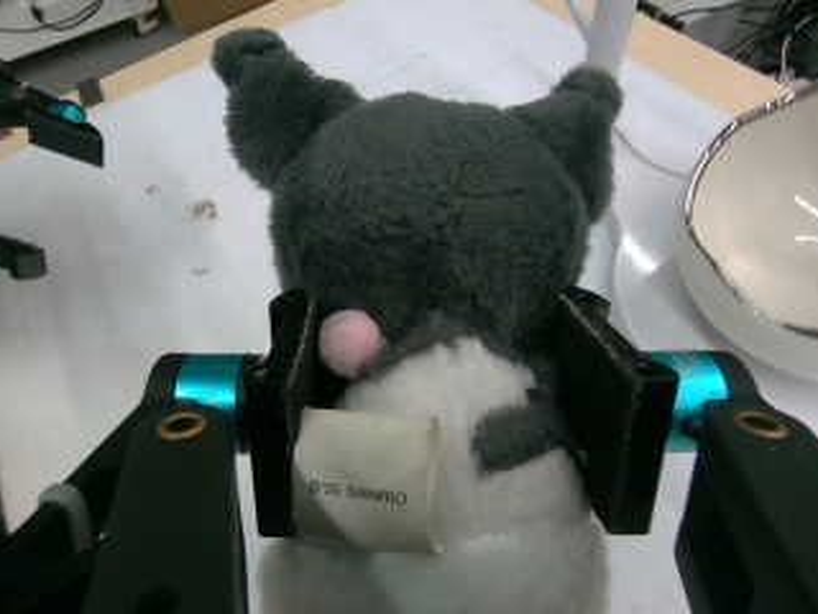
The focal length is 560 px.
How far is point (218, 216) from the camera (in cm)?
38.6
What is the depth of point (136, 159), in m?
0.433
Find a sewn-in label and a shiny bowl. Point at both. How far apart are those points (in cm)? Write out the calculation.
Sewn-in label: pixel (366, 456), depth ≈ 6.8 cm
Shiny bowl: pixel (798, 241), depth ≈ 28.8 cm
Gap across the image ≈ 22.9 cm
Depth gap = 28.8 - 6.8 = 22.0 cm
Total distance = sqrt(gap across the image^2 + depth gap^2) = sqrt(22.9^2 + 22.0^2) = 31.8 cm
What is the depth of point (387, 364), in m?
0.079
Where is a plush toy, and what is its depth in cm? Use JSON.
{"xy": [440, 198], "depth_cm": 7.7}
